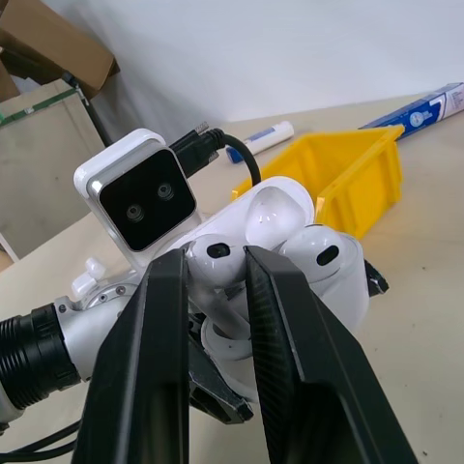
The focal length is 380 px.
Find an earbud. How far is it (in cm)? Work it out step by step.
Position in the image: (315, 248)
Endpoints: (298, 232), (337, 271)
Span in the image = sqrt((337 - 298)**2 + (271 - 232)**2) = 55 px
True span ~ 1.6 cm
Distance = focal length * true span / span in the image = 380 * 1.6 / 55 = 11.1 cm
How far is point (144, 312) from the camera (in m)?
0.068
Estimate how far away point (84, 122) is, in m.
1.171
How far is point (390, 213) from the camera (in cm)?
38.4
